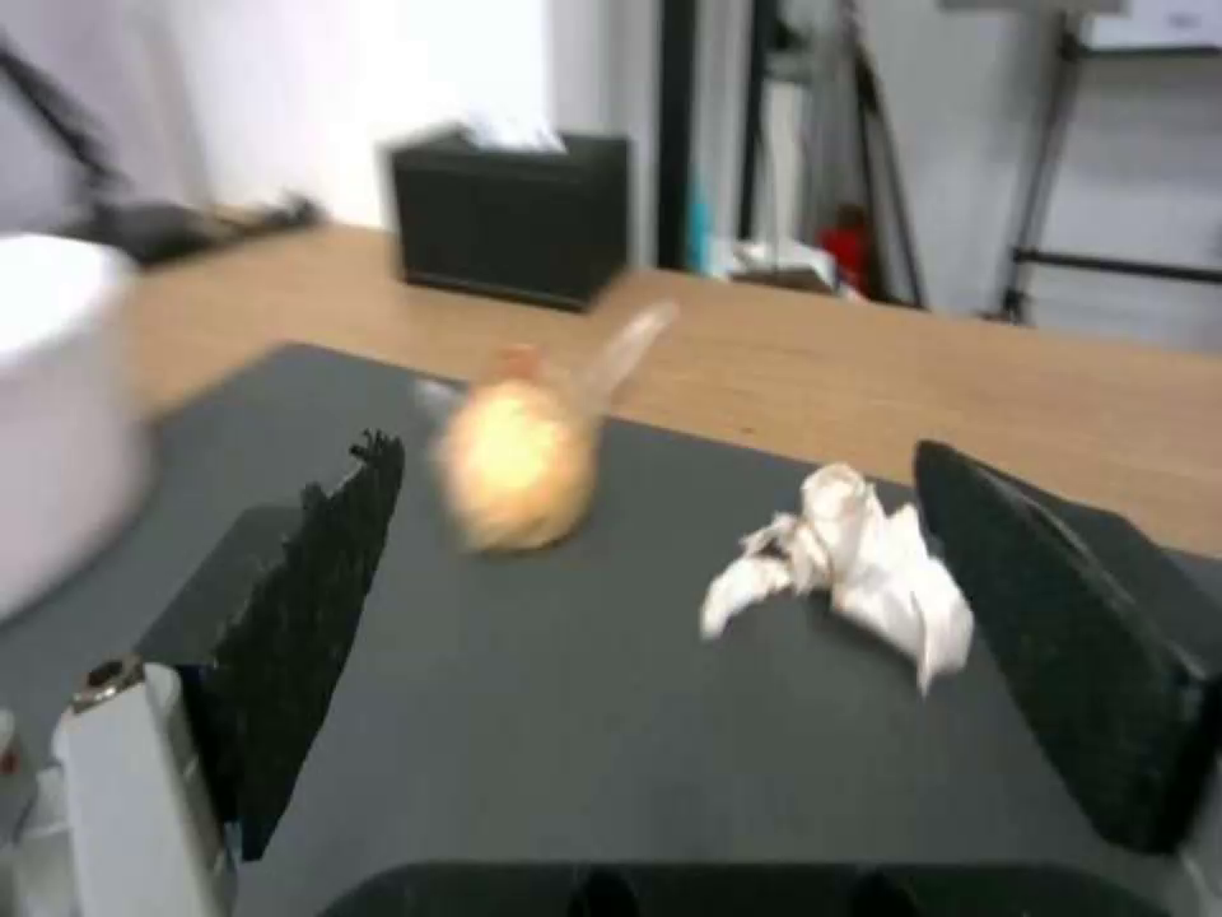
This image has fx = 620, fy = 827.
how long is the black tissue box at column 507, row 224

~0.223 metres

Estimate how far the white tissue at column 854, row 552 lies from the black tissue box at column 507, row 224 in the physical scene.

~0.401 metres

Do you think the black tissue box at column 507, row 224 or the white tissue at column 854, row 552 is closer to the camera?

the white tissue

